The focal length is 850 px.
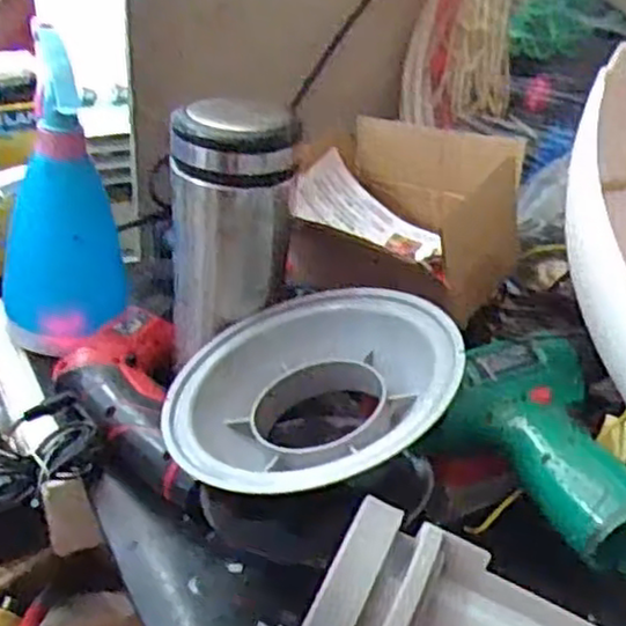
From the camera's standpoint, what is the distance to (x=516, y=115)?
0.691 m

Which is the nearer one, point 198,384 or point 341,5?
point 198,384

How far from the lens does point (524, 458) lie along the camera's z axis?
440mm

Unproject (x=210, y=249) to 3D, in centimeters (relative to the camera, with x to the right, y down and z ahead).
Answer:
(-5.9, -3.6, 48.9)

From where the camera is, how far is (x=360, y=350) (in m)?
0.472

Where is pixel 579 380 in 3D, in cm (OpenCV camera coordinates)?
(15.4, 3.9, 49.2)

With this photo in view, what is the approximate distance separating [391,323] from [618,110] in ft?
0.667

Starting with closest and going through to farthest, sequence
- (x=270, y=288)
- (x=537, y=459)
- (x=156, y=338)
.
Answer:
(x=537, y=459), (x=270, y=288), (x=156, y=338)

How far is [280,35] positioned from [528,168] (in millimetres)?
220

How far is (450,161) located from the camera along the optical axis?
1.841 feet

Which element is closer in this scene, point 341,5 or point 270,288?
point 270,288

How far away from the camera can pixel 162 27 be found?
0.587m

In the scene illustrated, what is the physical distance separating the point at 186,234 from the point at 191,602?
20.1 centimetres

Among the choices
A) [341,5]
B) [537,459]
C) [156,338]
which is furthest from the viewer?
[341,5]

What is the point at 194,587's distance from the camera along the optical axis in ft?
1.430

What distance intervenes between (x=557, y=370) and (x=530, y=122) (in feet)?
0.902

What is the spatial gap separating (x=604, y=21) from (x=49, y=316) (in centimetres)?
43.9

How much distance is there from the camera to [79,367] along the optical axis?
52.4cm

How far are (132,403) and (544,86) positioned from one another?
405 millimetres

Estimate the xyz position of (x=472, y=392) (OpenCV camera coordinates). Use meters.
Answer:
(0.085, 0.043, 0.452)

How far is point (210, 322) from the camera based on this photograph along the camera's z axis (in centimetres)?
51.3

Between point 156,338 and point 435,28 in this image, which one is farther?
point 435,28

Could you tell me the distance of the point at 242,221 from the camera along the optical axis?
1.538ft
